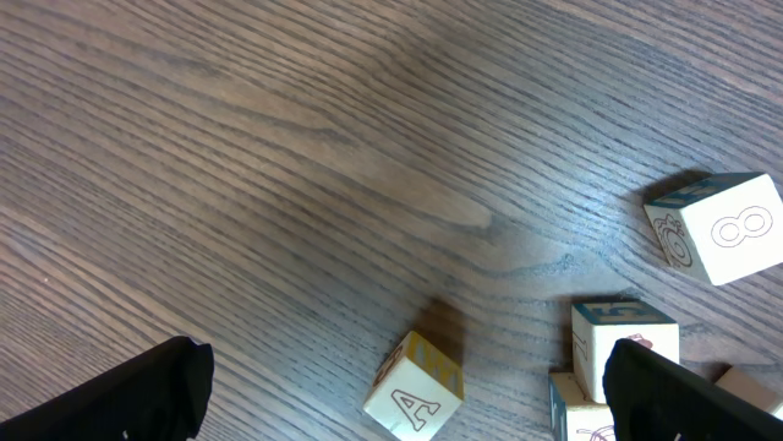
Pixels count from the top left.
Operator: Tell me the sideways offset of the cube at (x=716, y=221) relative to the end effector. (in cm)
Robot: My estimate is 11.3 cm to the right.
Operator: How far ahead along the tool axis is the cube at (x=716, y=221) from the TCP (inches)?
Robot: Looks like 2.1 in.
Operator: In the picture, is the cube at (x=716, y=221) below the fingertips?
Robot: No.
